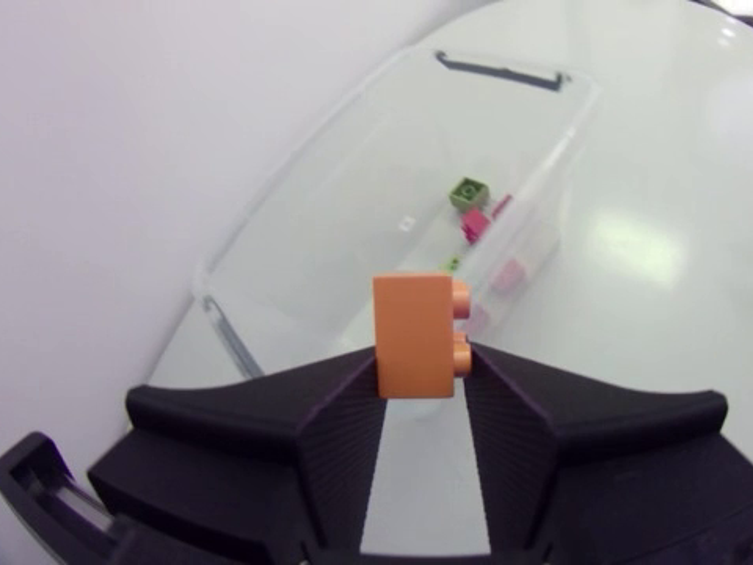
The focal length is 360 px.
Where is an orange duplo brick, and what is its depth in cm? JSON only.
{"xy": [416, 333], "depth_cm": 9.1}
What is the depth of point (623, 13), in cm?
51.7
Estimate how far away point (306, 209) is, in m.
0.279
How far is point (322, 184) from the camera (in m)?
0.281
